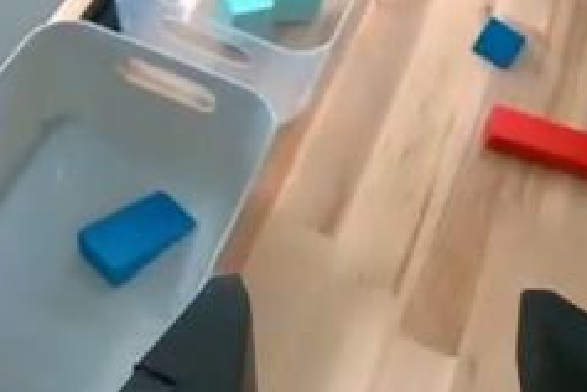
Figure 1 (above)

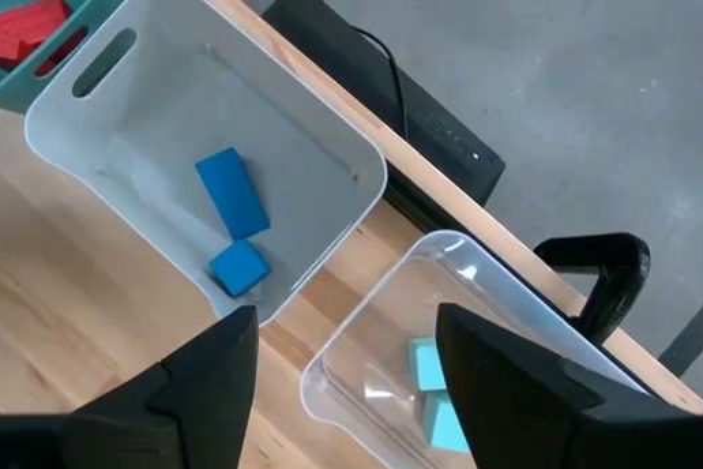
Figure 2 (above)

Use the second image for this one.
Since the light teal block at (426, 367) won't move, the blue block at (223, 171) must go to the right in the image to meet it.
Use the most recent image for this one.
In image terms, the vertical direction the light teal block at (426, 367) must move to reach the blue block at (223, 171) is up.
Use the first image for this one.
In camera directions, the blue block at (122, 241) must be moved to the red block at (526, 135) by 9.4 in to the right, 2.6 in up and 4.5 in forward.
